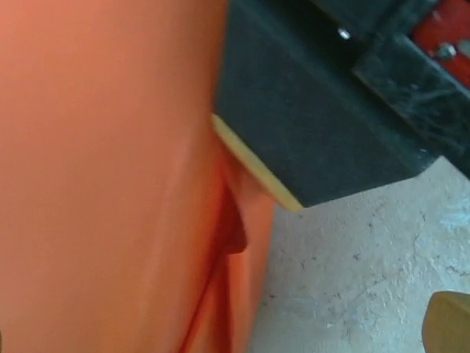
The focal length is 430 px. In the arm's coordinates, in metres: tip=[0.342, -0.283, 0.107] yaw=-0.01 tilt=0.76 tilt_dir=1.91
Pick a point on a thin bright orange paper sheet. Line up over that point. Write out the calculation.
Thin bright orange paper sheet: pixel (45, 174)
Spot straight below the gripper: (262, 295)
Gap right in the picture ≈ -0.055 m
Gap up in the picture ≈ 0.036 m
Picture right, in the arm's axes = (cos(yaw), sin(yaw)) = (cos(-0.01), sin(-0.01)) = (1.000, -0.010)
Picture up, in the arm's axes = (-sin(yaw), cos(yaw)) = (0.010, 1.000)
Move = gap right · picture right + gap up · picture up = -0.055 · (1.000, -0.010) + 0.036 · (0.010, 1.000) = (-0.055, 0.037) m
New position = tip + move = (0.342, -0.283) + (-0.055, 0.037) = (0.287, -0.246) m
Distance to move = √((-0.055)² + 0.037²) = 0.066 m
Lined up to begin with (within 0.02 m)? 0.066 ≥ 0.02, so no
